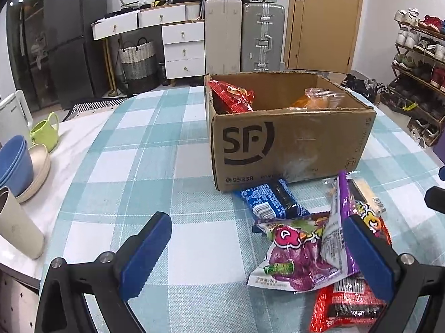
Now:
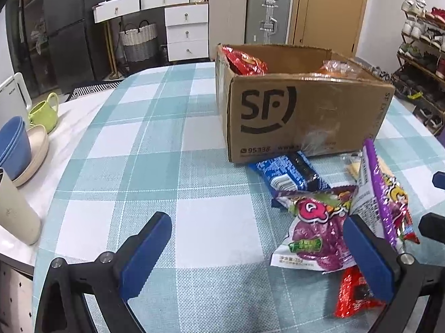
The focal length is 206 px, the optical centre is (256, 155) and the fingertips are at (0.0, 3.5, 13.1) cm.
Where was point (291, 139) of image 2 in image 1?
[273, 168]
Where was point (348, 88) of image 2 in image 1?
[327, 118]
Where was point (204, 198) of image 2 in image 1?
[194, 223]
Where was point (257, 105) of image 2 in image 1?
[237, 140]
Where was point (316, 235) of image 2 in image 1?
[289, 259]
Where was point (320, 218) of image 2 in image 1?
[292, 244]
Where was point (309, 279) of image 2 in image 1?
[285, 298]
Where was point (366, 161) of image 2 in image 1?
[337, 192]
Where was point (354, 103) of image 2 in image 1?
[334, 131]
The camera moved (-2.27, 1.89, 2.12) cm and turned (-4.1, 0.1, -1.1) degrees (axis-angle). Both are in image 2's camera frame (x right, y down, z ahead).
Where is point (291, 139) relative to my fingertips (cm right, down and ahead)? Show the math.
In image 1: (273, 168)
Lens distortion: small
Without the rotation = (273, 168) rotated by (4.1, -0.1, 1.1) degrees = (272, 154)
Parallax in x = 272 − 291 = -19 px
Pixels from centre = 272 − 256 = 16 px
Depth = (focal length × move right − pixels from centre × move ahead) ÷ parallax = (206 × (-2.27) − 16 × 2.12) ÷ (-19) = (-467.62 − 33.92) ÷ (-19) = -501.54 ÷ (-19) = 26.4 cm
Right of the camera = (x − centre x) × depth ÷ focal length = (291 − 256) × 26.4 ÷ 206 = 4.5 cm
Down from the camera = (y − centre y) × depth ÷ focal length = (139 − 155) × 26.4 ÷ 206 = -2.1 cm
From the fingertips = (right, down, depth) − fingertips = (4.5, -2.1, 26.4) − (0.0, 3.5, 13.1) = (4.5, -5.6, 13.3) cm
Between the fingers? no
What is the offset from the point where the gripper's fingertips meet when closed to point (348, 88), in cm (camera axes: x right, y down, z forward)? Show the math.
In image 1: (327, 118)
Lens distortion: too large to triangulate
Depth by eye ≈ 22.5 cm
Right of the camera ≈ 11.3 cm
Down from the camera ≈ -8.2 cm
From the fingertips = (right, down, depth) − fingertips = (11.3, -8.2, 22.5) − (0.0, 3.5, 13.1) = (11.3, -11.7, 9.4) cm
Between the fingers? no
